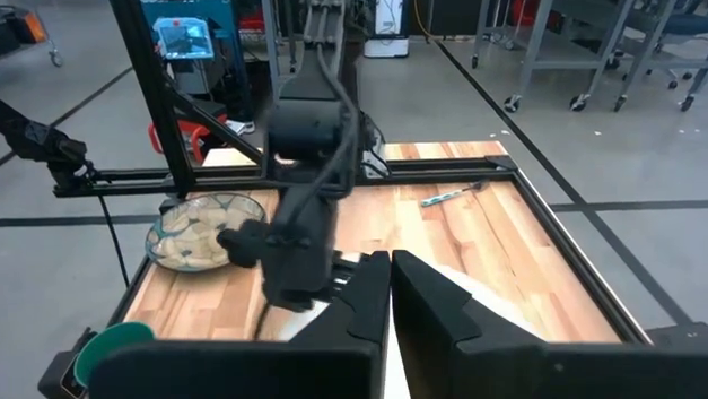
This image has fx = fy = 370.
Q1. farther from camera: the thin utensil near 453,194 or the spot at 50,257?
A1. spot at 50,257

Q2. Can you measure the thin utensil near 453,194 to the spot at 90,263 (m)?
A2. 1.73

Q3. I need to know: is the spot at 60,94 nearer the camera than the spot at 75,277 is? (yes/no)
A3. No.

